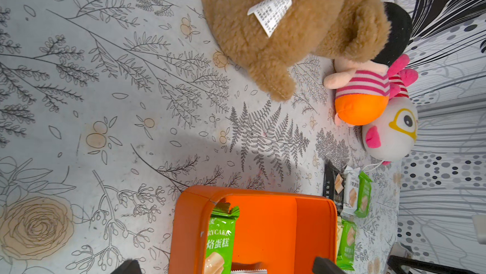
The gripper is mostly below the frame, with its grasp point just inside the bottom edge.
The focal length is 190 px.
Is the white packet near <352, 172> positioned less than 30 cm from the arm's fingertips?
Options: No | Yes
No
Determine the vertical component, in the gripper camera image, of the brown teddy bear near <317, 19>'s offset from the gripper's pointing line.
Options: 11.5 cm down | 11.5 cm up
11.5 cm up
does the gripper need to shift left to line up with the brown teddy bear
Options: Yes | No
No
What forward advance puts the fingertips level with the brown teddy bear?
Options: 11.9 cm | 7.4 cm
11.9 cm
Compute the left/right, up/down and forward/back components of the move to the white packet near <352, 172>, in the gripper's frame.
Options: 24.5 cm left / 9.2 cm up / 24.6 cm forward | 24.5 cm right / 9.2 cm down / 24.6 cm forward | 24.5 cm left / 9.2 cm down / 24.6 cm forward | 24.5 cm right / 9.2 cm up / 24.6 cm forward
24.5 cm right / 9.2 cm down / 24.6 cm forward
